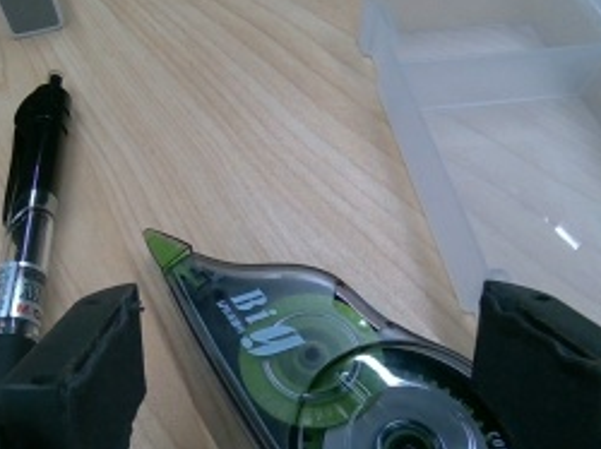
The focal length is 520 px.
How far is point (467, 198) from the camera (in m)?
0.152
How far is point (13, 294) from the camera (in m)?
0.125
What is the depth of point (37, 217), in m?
0.137
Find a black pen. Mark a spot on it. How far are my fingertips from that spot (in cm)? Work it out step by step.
Where the fingertips would meet: at (304, 308), depth ~ 11.2 cm
Black pen: at (42, 114), depth ~ 15.5 cm
Forward = object depth - fingertip depth = 15.5 - 11.2 = 4.3 cm
Right of the fingertips ~ -7.5 cm
Down from the fingertips ~ -5.5 cm
Straight-line distance = sqrt(forward**2 + right**2 + down**2) = sqrt(4.3**2 + (-7.5)**2 + (-5.5)**2) = 10.2 cm
